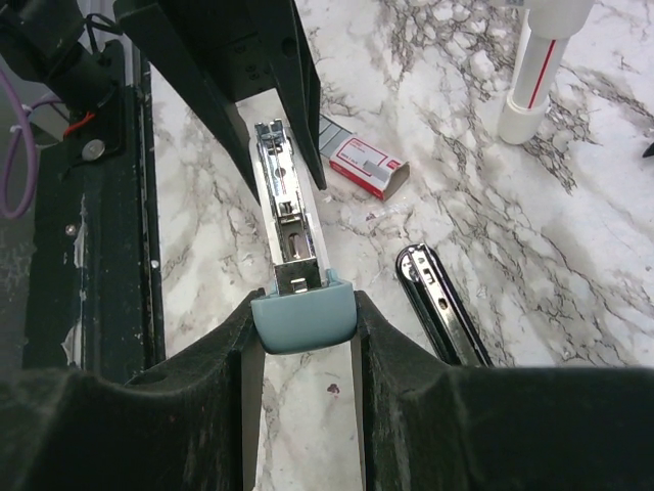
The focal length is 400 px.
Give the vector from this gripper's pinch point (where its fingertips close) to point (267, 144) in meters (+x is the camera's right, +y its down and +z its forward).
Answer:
(-0.028, -0.076, 0.068)

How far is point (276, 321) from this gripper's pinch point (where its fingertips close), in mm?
35

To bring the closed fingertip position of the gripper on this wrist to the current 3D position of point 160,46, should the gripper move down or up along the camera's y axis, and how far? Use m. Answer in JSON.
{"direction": "up", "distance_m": 0.113}

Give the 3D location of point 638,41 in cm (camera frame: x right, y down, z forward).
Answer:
(30.0, -20.1, 38.6)

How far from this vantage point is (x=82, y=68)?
1.466 ft

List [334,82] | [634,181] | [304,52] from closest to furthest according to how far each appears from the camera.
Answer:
[304,52]
[634,181]
[334,82]

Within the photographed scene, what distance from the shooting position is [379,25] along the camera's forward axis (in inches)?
18.26

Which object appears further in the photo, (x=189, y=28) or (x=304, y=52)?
(x=304, y=52)

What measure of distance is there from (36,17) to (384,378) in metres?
0.49

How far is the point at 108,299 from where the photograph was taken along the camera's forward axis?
389 millimetres

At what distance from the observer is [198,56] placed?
0.20 metres

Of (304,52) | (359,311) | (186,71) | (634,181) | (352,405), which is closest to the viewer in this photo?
(359,311)

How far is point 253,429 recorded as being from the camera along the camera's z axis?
112 mm

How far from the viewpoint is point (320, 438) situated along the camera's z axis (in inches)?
11.90

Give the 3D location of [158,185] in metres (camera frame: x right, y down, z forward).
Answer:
(-0.186, -0.068, 0.433)

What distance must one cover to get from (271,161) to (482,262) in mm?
204

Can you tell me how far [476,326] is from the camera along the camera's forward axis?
1.023 ft

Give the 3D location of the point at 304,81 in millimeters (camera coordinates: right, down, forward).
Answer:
(-15, -95, 227)

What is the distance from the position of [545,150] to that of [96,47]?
573 mm

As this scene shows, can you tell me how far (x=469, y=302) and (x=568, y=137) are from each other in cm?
18.2

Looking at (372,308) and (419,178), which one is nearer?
(372,308)

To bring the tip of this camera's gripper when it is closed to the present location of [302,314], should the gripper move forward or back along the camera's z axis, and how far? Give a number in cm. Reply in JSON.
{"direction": "back", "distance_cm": 3.4}

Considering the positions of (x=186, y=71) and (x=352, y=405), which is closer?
(x=186, y=71)

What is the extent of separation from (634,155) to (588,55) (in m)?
0.12

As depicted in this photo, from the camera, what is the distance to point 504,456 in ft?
0.10

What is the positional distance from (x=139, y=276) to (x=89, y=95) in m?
0.24

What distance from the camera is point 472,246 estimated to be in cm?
33.8
